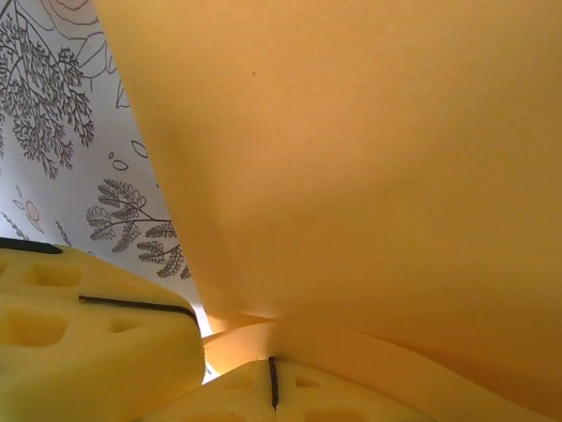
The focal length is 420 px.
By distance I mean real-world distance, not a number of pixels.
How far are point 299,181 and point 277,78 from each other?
1.6 centimetres

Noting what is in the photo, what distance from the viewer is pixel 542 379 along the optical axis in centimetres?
5.6

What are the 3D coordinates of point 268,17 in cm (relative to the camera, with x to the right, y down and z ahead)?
(-0.2, -2.9, 6.3)

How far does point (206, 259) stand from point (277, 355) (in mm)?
25

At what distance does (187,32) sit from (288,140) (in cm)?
2.6

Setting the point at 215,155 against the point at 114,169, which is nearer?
the point at 215,155

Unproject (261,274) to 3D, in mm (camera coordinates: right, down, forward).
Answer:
(-4, 12, 82)

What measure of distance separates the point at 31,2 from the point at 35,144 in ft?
0.131

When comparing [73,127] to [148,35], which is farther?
[73,127]

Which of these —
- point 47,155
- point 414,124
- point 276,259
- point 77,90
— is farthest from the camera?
point 47,155

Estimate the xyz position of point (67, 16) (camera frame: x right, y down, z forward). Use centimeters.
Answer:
(-4.7, -4.3, 9.2)

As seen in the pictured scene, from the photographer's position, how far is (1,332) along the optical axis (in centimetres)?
6.2

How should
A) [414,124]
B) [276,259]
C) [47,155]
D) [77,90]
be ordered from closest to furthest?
[414,124] < [276,259] < [77,90] < [47,155]

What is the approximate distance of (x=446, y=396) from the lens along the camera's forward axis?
6.4 cm

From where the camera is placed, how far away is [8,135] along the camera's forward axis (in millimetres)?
130

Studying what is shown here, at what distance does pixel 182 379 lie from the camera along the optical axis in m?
0.076

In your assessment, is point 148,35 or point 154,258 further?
point 154,258

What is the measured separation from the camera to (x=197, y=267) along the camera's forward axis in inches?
3.69

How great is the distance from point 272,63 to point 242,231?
0.032 m

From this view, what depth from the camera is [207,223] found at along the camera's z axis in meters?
0.087

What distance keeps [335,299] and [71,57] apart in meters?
0.081

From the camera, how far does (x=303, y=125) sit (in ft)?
0.213

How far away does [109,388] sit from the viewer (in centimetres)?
6.2
